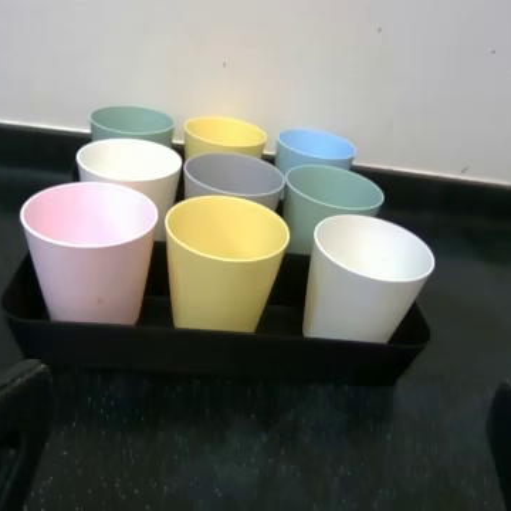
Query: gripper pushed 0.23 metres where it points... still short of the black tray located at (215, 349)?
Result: no
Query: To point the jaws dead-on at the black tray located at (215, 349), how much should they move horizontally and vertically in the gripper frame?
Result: You'd move 0.028 metres to the left and 0.094 metres down.
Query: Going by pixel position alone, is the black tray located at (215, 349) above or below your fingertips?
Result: In the picture, the black tray located at (215, 349) is above the fingertips.
